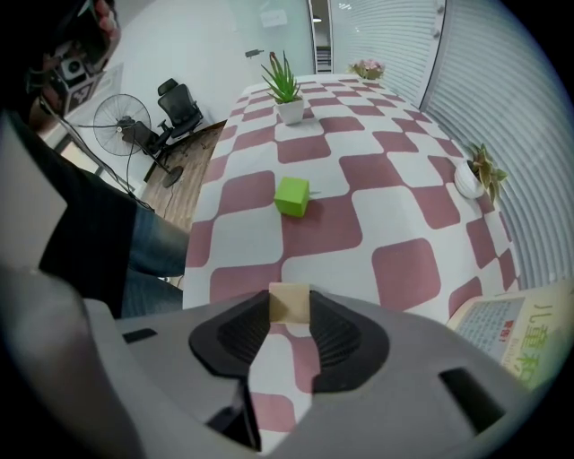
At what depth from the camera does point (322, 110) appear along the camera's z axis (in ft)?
0.844

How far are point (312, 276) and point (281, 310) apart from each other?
4.5 centimetres

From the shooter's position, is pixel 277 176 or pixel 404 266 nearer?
pixel 404 266

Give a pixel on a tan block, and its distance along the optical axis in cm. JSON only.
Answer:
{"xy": [290, 301], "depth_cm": 10.3}

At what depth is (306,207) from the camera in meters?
0.159

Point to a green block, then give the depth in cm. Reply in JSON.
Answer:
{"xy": [292, 195], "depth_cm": 13.4}

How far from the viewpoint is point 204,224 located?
0.576 ft

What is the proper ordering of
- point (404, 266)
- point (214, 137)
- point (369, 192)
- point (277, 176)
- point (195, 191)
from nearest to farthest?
1. point (404, 266)
2. point (369, 192)
3. point (277, 176)
4. point (195, 191)
5. point (214, 137)

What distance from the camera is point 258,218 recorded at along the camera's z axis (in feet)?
0.539

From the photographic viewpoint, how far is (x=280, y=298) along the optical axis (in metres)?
0.104

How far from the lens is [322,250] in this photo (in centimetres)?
13.7

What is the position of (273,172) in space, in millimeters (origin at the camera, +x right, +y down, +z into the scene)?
(-19, -79, 192)

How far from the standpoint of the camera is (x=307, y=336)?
0.347ft

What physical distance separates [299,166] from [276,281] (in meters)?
0.159

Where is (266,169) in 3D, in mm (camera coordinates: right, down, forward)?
(-31, -85, 197)

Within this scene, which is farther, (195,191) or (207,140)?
(207,140)

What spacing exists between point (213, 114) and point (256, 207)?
9.496 feet

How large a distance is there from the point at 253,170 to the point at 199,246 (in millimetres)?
137

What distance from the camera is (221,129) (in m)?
2.038
